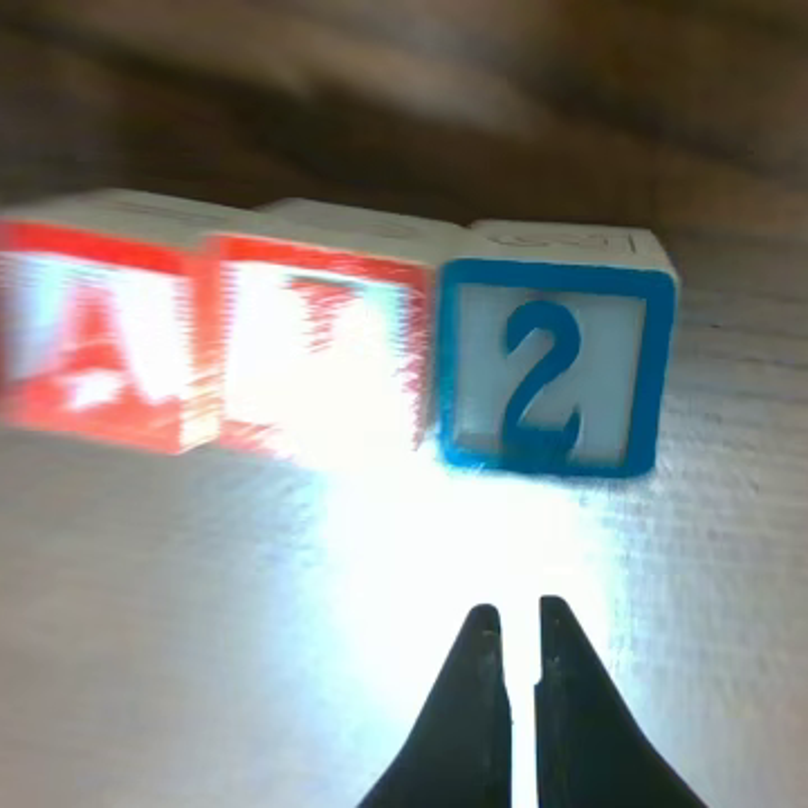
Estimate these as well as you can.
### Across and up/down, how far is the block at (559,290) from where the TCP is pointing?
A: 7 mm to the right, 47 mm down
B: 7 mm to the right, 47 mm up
B

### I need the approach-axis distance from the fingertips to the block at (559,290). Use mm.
14 mm

